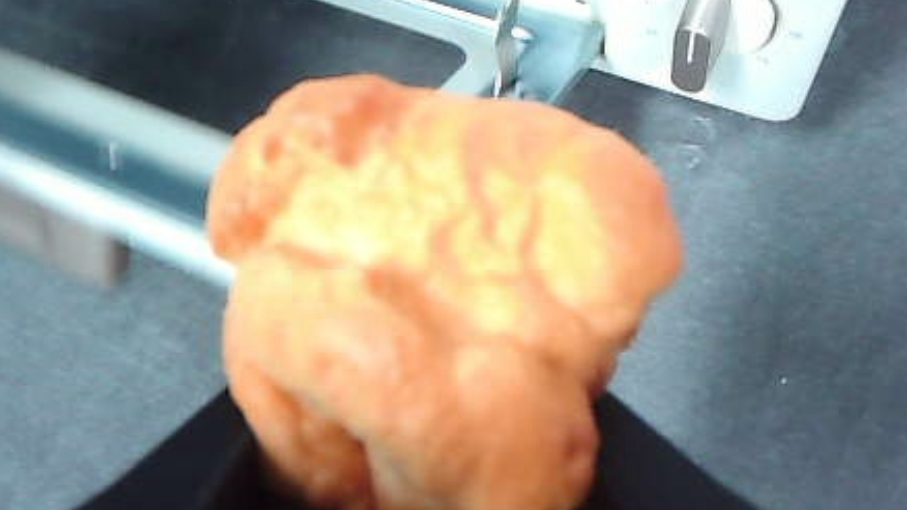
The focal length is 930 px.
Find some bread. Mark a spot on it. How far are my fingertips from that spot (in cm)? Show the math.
Where the fingertips would meet: pixel (415, 375), depth ≈ 12.3 cm
Bread: pixel (442, 278), depth ≈ 9.0 cm
Ahead = object depth − fingertip depth = 9.0 − 12.3 = -3.3 cm
Right of the fingertips ≈ 0.2 cm
Down from the fingertips ≈ -1.7 cm
Total distance = √(ahead² + right² + down²) = √((-3.3)² + 0.2² + (-1.7)²) = 3.7 cm
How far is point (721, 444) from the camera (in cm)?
29.0
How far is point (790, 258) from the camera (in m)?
0.314
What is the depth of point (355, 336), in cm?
8.5
